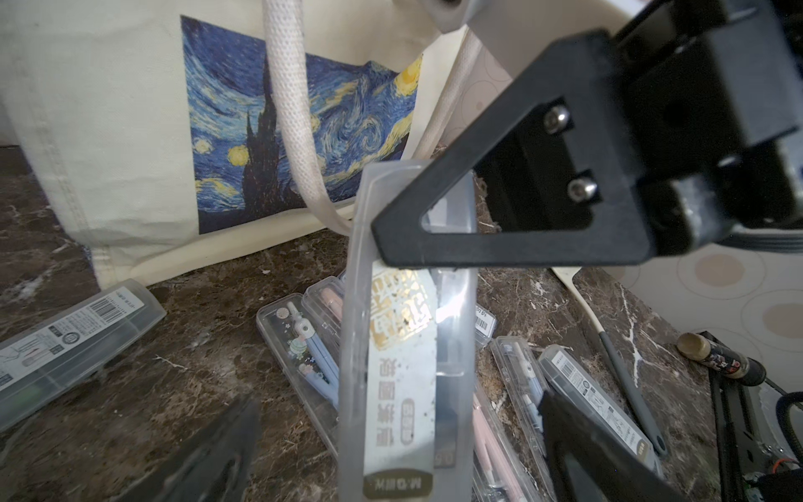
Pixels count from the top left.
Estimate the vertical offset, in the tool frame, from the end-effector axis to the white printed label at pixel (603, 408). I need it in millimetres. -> Down 186 millimetres
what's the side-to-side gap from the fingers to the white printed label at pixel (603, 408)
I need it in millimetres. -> Right 218 millimetres
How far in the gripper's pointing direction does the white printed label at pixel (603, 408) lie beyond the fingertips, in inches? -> 5.2 inches
